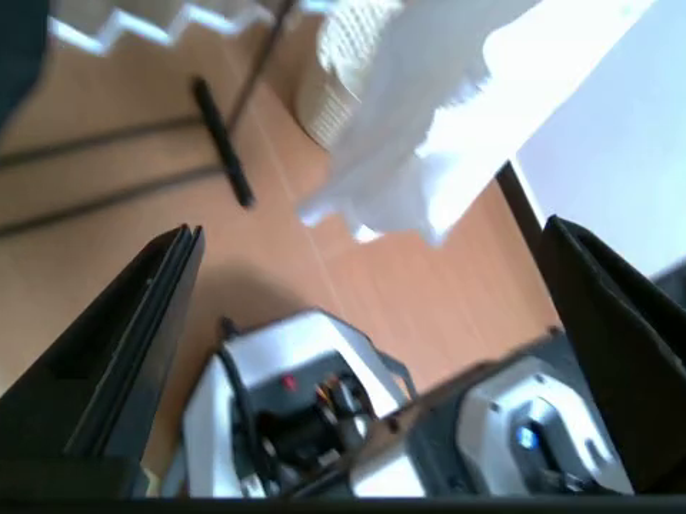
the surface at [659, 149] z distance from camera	1.37 metres
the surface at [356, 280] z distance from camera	1.50 metres
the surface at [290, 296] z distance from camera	1.39 metres
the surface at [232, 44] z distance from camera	1.48 metres
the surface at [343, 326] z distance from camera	1.13 metres
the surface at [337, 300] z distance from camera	1.45 metres
